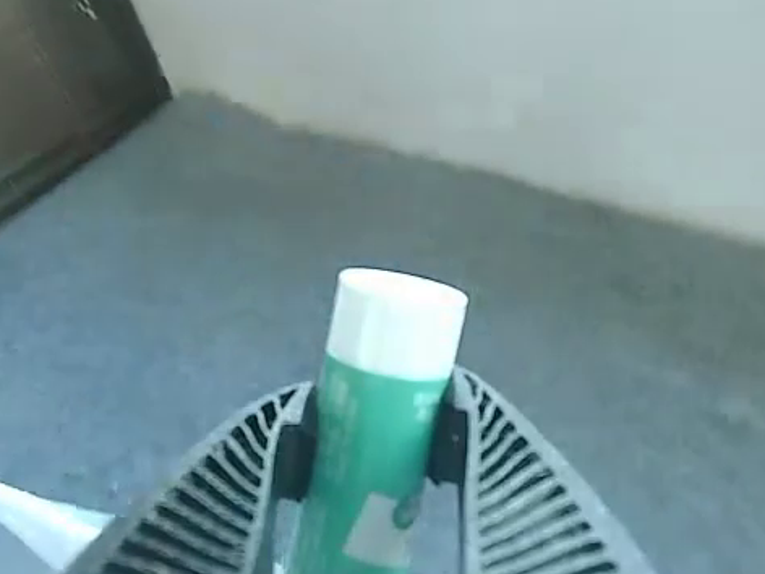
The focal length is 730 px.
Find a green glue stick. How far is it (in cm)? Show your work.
Pixel: (380, 422)
Endpoints: (316, 454), (424, 476)
Apparent span = √((424 - 316)² + (476 - 454)²) = 110 px
True span ≈ 1.8 cm
Depth = focal length × true span / apparent span = 730 × 1.8 / 110 = 11.9 cm
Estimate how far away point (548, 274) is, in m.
0.461
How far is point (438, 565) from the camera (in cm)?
34.9
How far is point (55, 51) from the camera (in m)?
0.654
